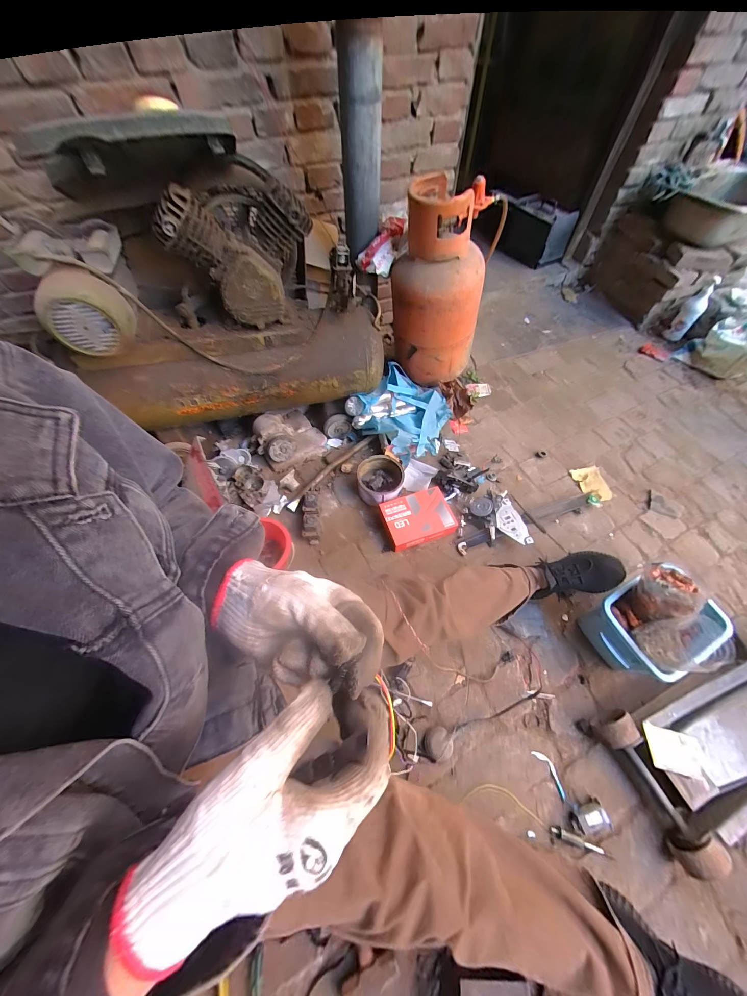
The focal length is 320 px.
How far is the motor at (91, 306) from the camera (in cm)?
71.2
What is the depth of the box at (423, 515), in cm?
101.9
